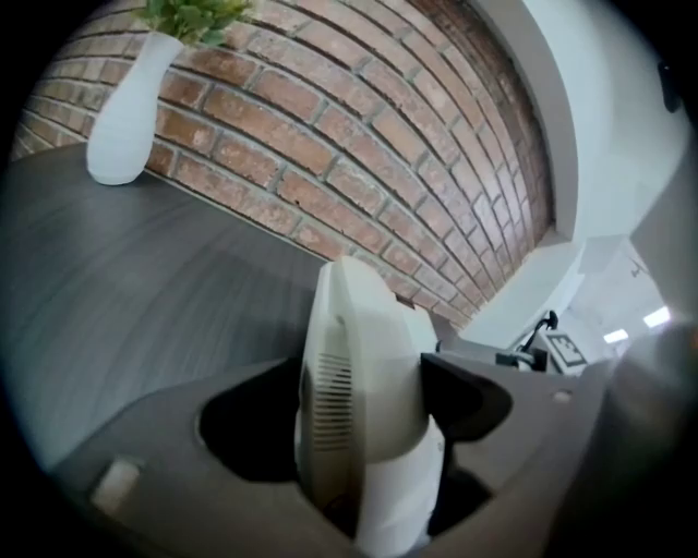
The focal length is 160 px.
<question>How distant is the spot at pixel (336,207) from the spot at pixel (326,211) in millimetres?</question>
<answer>20 mm.</answer>
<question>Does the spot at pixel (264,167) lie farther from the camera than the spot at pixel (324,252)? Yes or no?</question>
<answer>No.</answer>
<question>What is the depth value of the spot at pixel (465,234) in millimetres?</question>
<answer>402 mm.</answer>
